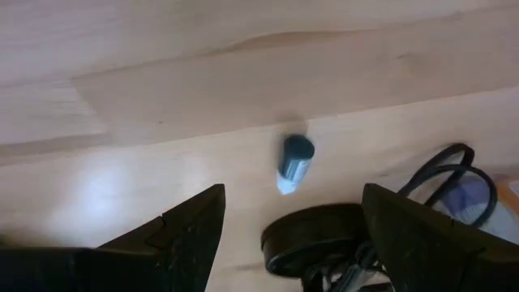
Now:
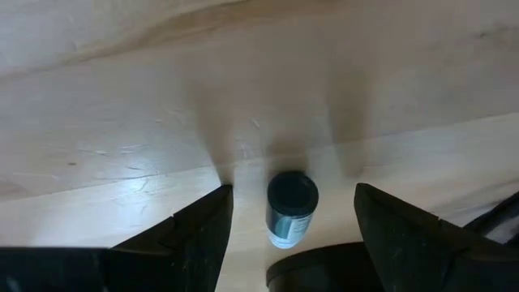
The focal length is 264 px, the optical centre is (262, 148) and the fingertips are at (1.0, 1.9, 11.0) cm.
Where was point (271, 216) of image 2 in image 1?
[283, 162]
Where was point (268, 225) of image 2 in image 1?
[276, 170]
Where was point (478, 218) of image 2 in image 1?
[412, 177]
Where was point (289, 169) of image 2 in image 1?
[293, 133]
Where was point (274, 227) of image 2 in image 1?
[282, 170]
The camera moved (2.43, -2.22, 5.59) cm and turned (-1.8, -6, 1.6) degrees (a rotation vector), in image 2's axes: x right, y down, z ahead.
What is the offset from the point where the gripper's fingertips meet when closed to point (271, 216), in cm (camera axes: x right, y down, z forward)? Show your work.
Match in image 1: (283, 162)
Lens distortion: small
Corrected for the turn = (283, 162) rotated by (1.8, 6, -1.6) degrees = (311, 153)
Shift in y = 153 - 216 = -63 px
Pixels from centre = 153 - 148 = 5 px
Depth = (focal length * move down - pixels from centre * move ahead) / shift = (264 * (-2.22) - 5 * 5.59) / (-63) = (-586.08 - 27.95) / (-63) = -614.03 / (-63) = 9.7 cm
Right of the camera = (x - centre x) * depth / focal length = (271 - 262) * 9.7 / 264 = 0.3 cm
Down from the camera = (y - centre y) * depth / focal length = (216 - 148) * 9.7 / 264 = 2.5 cm
From the fingertips = (right, down, depth) - fingertips = (0.3, 2.5, 9.7) - (1.0, 1.9, 11.0) = (-0.7, 0.6, -1.3) cm
Would closing now pinch that exact spot? yes
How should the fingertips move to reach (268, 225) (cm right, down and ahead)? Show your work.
Match in image 1: (276, 170)
Lens distortion: small
Corrected for the turn = (276, 170) rotated by (1.8, 6, -1.6) degrees = (304, 161)
Shift in y = 161 - 225 = -64 px
Pixels from centre = 161 - 148 = 13 px
Depth = (focal length * move down - pixels from centre * move ahead) / shift = (264 * (-2.22) - 13 * 5.59) / (-64) = (-586.08 - 72.67) / (-64) = -658.75 / (-64) = 10.3 cm
Right of the camera = (x - centre x) * depth / focal length = (268 - 262) * 10.3 / 264 = 0.2 cm
Down from the camera = (y - centre y) * depth / focal length = (225 - 148) * 10.3 / 264 = 3.0 cm
From the fingertips = (right, down, depth) - fingertips = (0.2, 3.0, 10.3) - (1.0, 1.9, 11.0) = (-0.8, 1.1, -0.7) cm
Would closing now pinch that exact spot? yes
